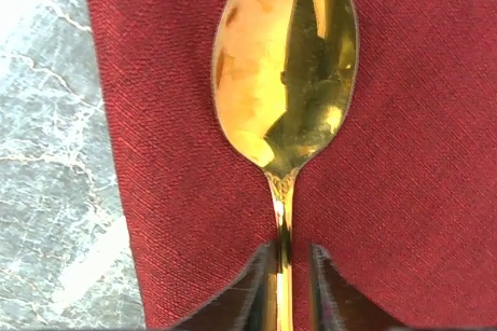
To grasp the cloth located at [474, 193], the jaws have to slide right.
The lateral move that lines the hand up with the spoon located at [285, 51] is 0.1 cm to the left.
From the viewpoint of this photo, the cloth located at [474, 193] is 16.3 cm away.
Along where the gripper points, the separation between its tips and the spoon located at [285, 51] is 2.6 cm.
